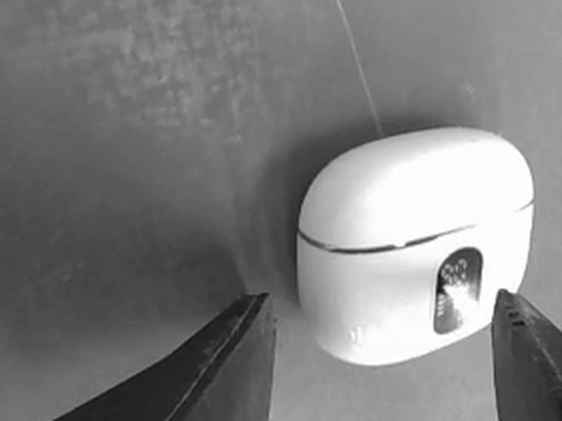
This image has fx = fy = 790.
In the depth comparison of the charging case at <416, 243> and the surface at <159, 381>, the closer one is the surface at <159, 381>.
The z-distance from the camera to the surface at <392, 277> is 14.1 cm.
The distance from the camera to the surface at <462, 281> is 15.0 cm.
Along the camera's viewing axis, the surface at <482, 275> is 15.3 cm out.
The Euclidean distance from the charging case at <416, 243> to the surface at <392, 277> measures 0.8 cm.
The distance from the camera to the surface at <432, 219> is 14.2 cm.
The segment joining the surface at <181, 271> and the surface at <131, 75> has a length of 3.7 cm.
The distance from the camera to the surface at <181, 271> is 14.4 cm.
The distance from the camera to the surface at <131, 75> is 12.8 cm.
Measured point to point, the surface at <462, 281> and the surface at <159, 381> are 6.9 cm apart.
